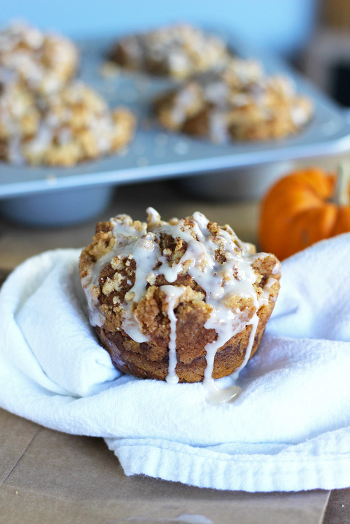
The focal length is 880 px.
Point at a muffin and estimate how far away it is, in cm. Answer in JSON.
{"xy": [178, 296], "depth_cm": 35.3}
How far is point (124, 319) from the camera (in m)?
0.36
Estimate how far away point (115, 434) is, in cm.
36.7
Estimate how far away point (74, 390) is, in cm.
37.8
